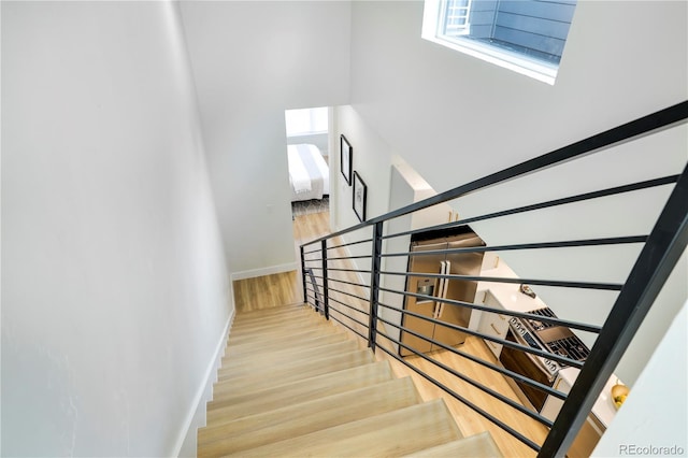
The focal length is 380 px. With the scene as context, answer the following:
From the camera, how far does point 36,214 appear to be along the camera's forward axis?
0.89 metres

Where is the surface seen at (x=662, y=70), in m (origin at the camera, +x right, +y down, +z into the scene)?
(0.92, -0.46, 1.10)

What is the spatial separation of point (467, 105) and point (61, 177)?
185 cm

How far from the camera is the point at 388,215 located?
62.5 inches

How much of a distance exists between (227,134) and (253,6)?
4.50 ft

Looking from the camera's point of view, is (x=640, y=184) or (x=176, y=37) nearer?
(x=640, y=184)

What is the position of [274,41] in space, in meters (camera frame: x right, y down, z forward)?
(-0.72, -1.95, 3.95)

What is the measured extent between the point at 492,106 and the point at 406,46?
111 centimetres

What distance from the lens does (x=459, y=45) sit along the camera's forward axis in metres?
2.19

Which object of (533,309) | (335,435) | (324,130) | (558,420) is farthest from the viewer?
(324,130)

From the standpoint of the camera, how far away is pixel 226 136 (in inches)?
174

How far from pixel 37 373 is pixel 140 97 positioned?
148cm

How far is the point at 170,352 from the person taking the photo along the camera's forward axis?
6.18ft

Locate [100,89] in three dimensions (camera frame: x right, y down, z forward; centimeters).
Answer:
(-89, -51, 138)

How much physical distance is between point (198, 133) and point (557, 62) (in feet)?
10.8

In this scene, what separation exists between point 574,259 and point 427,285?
8.18ft

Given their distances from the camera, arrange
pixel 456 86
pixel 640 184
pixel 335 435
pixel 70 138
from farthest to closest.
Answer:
pixel 456 86, pixel 335 435, pixel 70 138, pixel 640 184

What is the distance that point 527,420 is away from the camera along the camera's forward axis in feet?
11.7

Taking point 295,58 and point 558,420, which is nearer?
point 558,420

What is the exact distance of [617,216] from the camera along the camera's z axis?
49.9 inches

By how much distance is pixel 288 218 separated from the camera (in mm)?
5426

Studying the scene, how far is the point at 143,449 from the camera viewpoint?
1404mm
